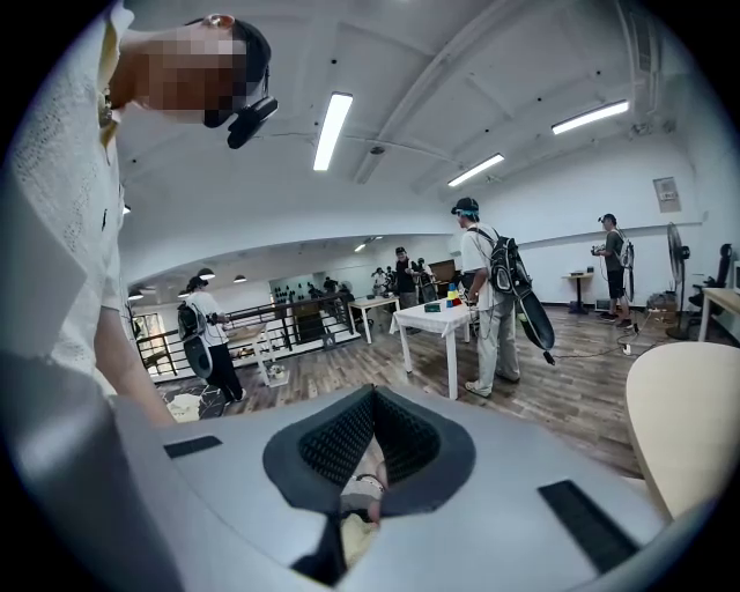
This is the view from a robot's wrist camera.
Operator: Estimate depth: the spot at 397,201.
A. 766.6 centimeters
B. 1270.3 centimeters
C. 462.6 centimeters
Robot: C.
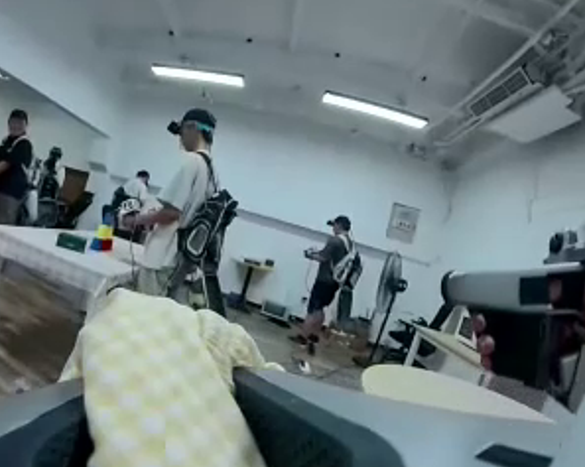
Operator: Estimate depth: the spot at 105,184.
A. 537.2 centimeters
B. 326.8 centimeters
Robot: A.
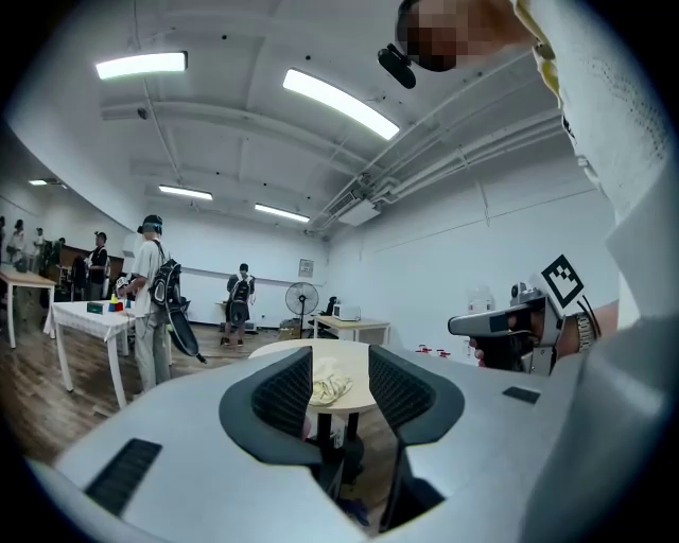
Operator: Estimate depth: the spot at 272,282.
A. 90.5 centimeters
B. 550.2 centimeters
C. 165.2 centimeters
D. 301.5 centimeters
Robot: B.
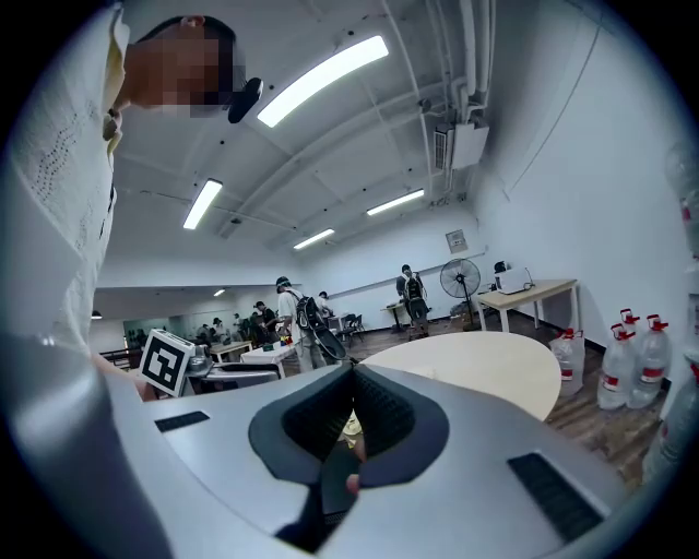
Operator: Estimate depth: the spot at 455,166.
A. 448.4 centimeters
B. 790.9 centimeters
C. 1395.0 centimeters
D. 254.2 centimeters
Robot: D.
